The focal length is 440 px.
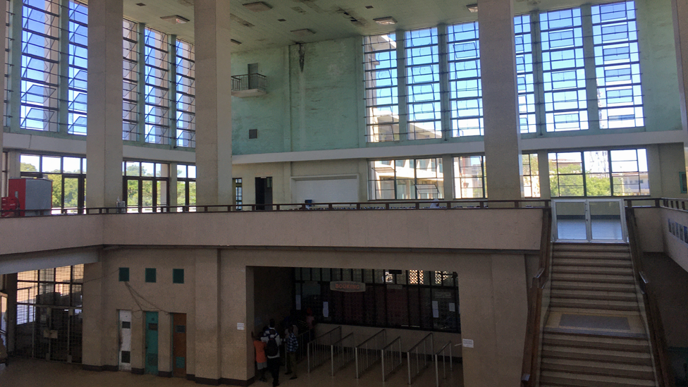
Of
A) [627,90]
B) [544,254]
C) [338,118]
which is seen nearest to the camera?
[544,254]

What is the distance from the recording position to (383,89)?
872 inches

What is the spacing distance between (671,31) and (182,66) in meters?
22.7

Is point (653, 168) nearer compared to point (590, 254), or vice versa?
point (590, 254)

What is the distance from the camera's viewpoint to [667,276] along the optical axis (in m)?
10.2

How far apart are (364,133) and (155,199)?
11.2 m

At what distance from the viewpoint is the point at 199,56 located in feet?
47.9

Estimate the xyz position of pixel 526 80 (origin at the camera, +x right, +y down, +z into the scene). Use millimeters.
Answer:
(8271, -5100, 19969)

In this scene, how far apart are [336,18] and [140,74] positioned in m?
9.98

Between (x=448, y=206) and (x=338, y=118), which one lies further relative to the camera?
(x=338, y=118)

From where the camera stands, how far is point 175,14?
20.0 meters

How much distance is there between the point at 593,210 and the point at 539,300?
13.5ft

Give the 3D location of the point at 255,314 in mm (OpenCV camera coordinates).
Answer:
(-2706, 3687, 13508)

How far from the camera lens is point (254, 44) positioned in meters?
23.4

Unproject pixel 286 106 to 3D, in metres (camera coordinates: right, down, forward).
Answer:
(-3.08, -4.65, 23.69)

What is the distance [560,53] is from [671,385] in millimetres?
17379

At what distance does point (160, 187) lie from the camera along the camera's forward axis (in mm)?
22859

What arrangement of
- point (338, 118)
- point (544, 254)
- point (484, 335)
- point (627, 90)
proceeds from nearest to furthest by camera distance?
point (544, 254)
point (484, 335)
point (627, 90)
point (338, 118)

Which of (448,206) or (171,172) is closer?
(448,206)

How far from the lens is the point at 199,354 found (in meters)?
12.6

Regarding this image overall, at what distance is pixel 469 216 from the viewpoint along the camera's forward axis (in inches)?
397

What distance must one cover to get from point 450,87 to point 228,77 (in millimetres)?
10908

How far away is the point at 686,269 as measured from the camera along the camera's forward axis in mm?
7586
